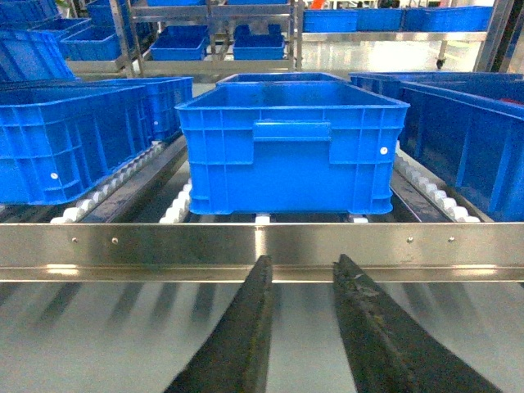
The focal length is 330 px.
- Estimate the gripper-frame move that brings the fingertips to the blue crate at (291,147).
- right by 2.0cm, down by 9.4cm and forward by 36.4cm
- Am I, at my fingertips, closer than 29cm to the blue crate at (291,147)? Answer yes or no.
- no
